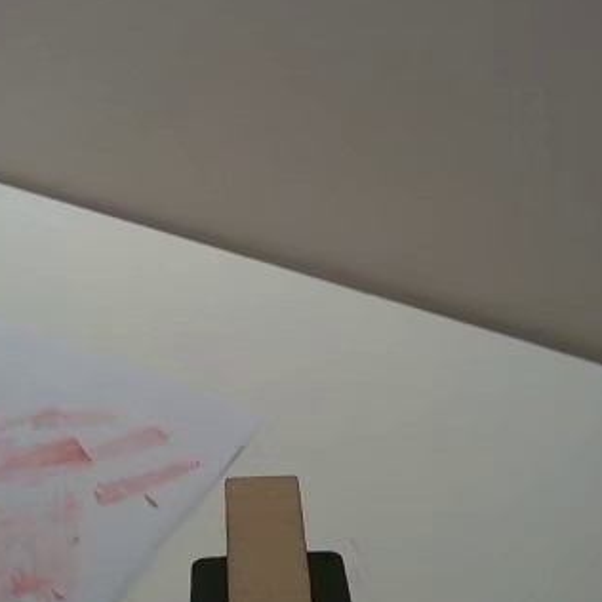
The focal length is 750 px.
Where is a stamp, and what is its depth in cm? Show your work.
Pixel: (267, 574)
Opposite edges: (227, 596), (311, 591)
Span in pixels = sqrt((311 - 227)^2 + (596 - 591)^2) = 84 px
Actual span ≈ 1.7 cm
Depth = focal length * actual span / span in pixels = 750 * 1.7 / 84 = 15.2 cm
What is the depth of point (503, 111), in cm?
35.5
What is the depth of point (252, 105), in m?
0.41
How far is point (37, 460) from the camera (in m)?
0.29
